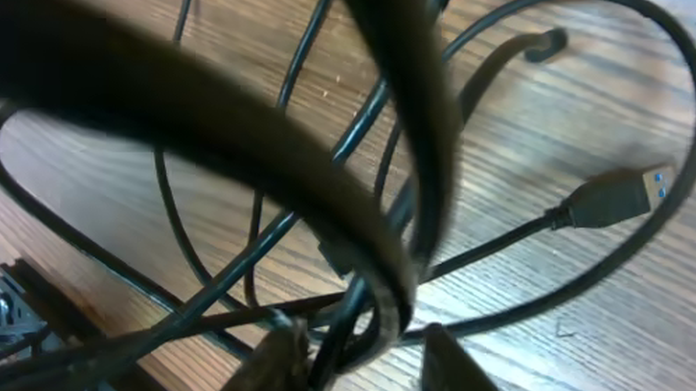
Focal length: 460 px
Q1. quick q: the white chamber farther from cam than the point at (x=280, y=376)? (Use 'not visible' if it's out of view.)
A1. not visible

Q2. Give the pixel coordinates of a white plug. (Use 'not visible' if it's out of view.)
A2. not visible

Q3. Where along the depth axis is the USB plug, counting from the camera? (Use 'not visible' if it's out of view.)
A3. 17.0 centimeters.

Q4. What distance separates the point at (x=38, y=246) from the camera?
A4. 44.2 centimeters.

